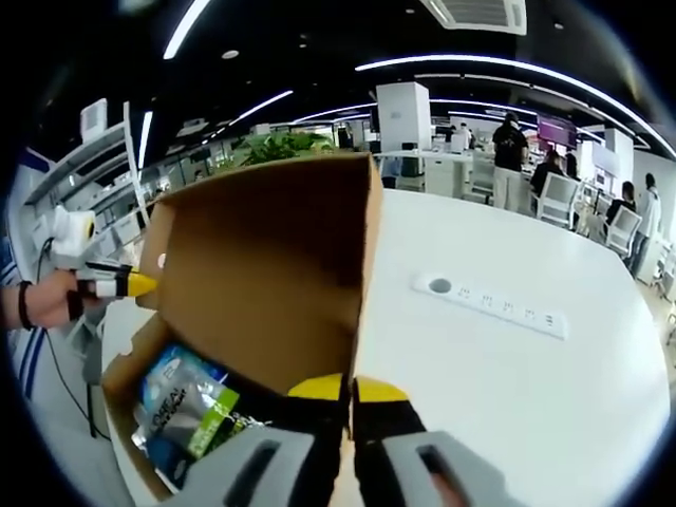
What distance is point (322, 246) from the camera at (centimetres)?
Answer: 15.0 centimetres.
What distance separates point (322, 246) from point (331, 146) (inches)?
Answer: 19.0 inches.
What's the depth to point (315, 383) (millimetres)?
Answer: 96 millimetres.
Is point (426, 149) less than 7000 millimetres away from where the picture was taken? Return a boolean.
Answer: True
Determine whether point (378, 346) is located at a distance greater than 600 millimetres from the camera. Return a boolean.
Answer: False
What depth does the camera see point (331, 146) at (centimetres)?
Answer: 51.8 centimetres.
